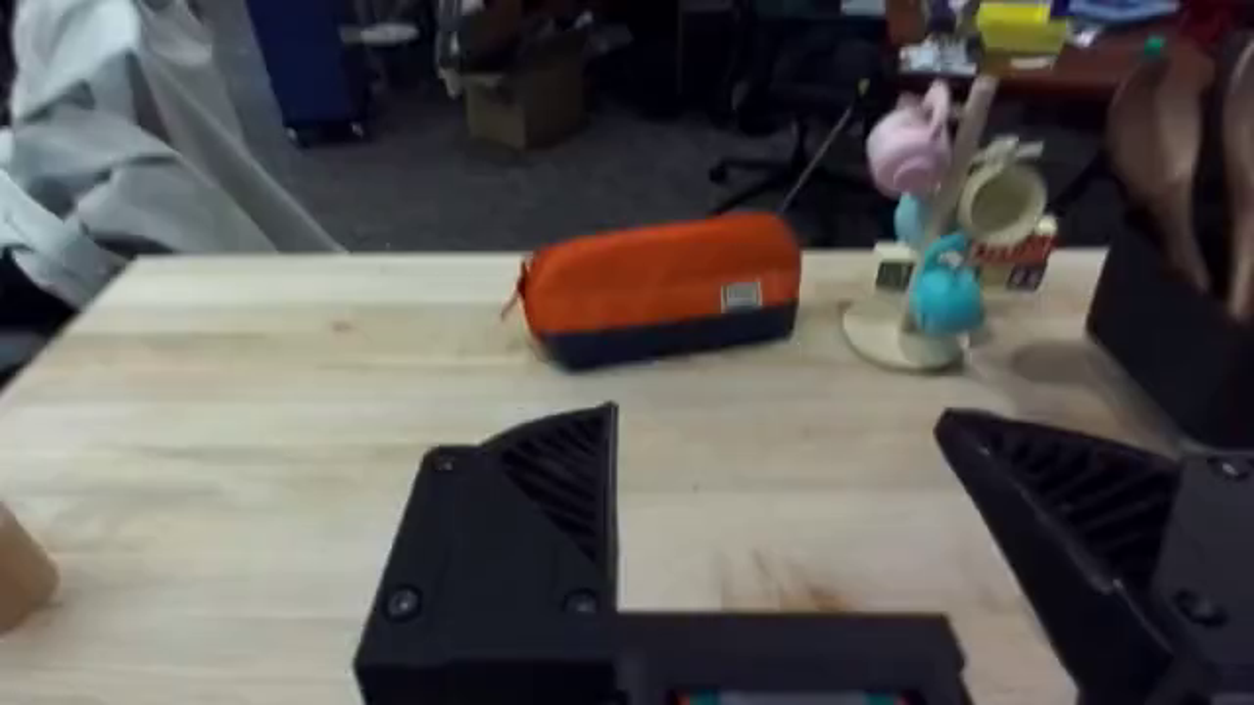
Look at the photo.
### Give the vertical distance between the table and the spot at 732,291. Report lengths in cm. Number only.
5.1

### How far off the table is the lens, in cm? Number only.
37.2

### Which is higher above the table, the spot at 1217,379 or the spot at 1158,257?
spot at 1158,257

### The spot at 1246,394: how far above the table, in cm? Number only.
8.3

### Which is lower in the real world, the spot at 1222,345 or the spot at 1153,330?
spot at 1153,330

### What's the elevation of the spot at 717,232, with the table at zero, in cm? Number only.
9.7

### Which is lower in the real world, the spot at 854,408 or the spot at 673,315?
spot at 854,408

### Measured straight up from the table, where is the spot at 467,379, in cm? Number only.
0.0

